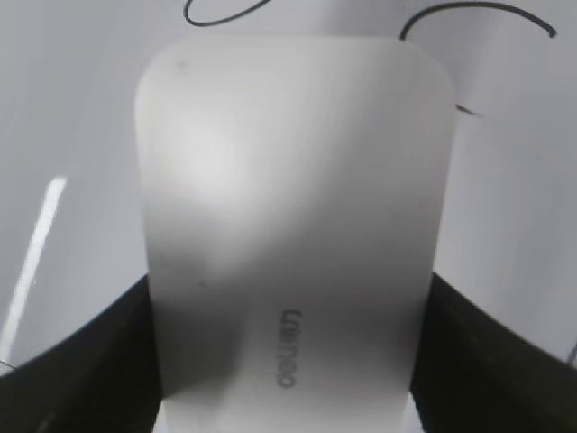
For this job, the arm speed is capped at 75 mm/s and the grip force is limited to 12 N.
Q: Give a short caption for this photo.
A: Gripper holding an eraser over a marked whiteboard
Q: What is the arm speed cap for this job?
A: The arm speed is capped at 75 mm/s.
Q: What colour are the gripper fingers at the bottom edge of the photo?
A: The gripper fingers are black.
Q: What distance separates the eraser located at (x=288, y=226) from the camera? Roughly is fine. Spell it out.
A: four inches
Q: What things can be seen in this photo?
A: The photo shows a deli-branded eraser, two gripper fingers, and a pale board with a few drawn lines.
